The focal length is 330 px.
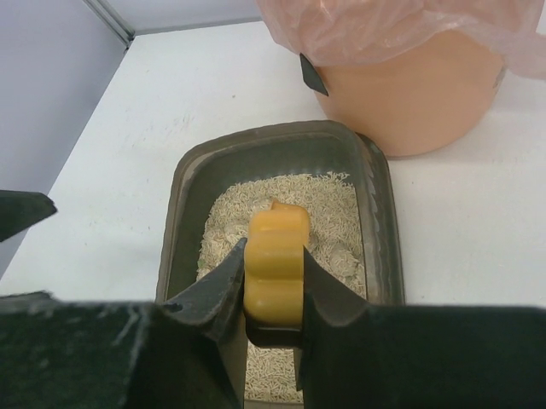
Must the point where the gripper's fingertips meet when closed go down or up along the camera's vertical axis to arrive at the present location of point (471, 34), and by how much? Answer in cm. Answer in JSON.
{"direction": "up", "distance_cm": 12.5}

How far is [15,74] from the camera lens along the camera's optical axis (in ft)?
2.08

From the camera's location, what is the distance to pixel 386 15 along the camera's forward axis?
0.671 ft

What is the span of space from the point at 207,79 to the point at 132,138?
0.18 m

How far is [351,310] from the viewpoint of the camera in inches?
2.86

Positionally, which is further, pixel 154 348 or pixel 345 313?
pixel 345 313

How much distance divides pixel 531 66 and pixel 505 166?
6.37 inches

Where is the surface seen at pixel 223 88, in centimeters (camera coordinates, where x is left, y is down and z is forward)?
(9.0, -20.9, 58.2)

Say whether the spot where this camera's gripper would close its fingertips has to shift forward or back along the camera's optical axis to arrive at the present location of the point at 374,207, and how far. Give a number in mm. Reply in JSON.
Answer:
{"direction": "forward", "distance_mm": 153}

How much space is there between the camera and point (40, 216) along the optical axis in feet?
0.75

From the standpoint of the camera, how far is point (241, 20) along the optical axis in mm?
659

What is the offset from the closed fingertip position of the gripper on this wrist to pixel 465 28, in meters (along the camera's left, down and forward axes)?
(-0.119, -0.128, 0.053)

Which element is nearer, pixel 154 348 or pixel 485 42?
pixel 154 348

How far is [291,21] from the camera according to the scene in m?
0.26

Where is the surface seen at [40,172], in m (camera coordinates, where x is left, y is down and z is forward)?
(0.499, -0.073, 0.701)

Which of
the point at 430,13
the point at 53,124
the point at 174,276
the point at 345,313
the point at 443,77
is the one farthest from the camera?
the point at 53,124

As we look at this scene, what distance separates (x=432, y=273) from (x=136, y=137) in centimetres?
54.1

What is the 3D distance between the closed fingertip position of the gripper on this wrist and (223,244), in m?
0.28

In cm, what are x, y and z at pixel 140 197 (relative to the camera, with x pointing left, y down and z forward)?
(22.2, -1.6, 54.9)

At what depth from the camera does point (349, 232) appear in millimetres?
386

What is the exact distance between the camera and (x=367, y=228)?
0.29 m

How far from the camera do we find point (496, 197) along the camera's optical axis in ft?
1.16

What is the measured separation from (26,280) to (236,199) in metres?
0.42

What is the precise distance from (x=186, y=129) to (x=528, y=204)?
493 millimetres

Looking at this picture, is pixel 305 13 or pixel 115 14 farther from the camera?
pixel 115 14

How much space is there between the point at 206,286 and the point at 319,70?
0.849 feet

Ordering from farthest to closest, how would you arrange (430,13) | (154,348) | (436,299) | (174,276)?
(174,276), (436,299), (430,13), (154,348)
